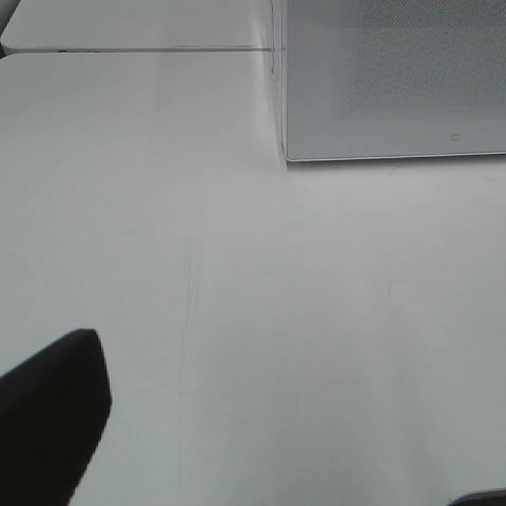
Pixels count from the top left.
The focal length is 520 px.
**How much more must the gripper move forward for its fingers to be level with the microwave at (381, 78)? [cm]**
38.1

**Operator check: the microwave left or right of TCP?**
right

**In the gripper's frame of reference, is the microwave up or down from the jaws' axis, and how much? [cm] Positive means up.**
+3.4

